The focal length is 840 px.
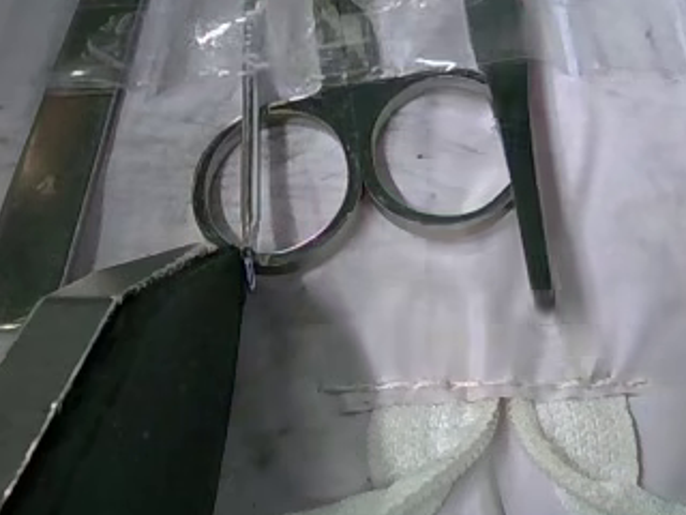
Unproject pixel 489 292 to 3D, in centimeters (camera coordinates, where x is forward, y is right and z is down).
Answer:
(9.7, 1.7, 0.4)

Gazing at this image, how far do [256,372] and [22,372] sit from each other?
0.03 meters

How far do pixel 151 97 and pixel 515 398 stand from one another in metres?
0.07

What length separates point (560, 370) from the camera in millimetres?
90

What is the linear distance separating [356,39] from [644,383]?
0.208ft

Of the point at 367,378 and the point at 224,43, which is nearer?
the point at 367,378

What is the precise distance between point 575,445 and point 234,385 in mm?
38

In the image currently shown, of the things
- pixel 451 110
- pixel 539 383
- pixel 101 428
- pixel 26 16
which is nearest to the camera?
pixel 101 428

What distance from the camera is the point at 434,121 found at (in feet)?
0.37

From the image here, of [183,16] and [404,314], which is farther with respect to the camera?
[183,16]

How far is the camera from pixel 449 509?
0.09 m

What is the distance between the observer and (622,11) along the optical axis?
0.384 ft

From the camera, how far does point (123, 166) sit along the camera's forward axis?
11.4 cm

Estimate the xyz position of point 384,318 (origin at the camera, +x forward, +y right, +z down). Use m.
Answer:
(0.098, 0.005, 0.007)

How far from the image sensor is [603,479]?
83 mm

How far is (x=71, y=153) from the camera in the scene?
116mm

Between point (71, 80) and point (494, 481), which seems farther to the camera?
point (71, 80)

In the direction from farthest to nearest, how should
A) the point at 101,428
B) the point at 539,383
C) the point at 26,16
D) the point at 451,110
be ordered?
1. the point at 26,16
2. the point at 451,110
3. the point at 539,383
4. the point at 101,428

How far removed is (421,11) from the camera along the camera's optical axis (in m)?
0.12

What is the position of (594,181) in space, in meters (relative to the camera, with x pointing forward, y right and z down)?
(0.102, 0.031, -0.009)

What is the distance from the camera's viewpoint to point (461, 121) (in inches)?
4.37

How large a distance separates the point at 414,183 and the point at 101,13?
0.06 metres

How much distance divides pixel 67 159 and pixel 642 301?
0.08 meters
